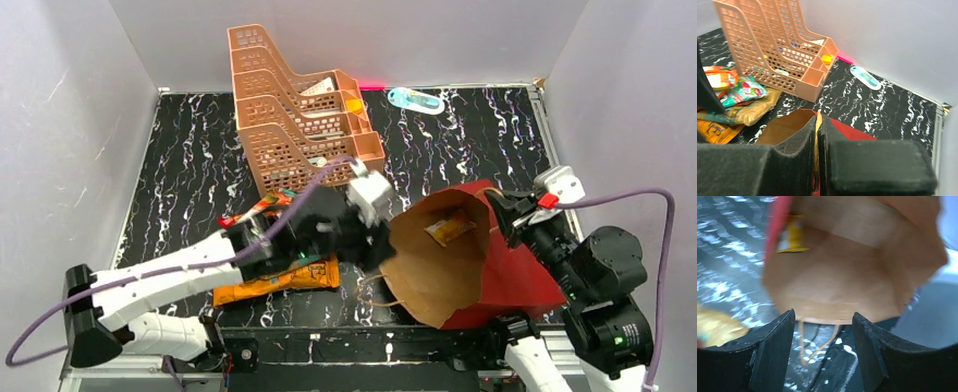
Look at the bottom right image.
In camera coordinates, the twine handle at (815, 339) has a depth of 37.4 cm.
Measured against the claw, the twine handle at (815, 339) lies left.
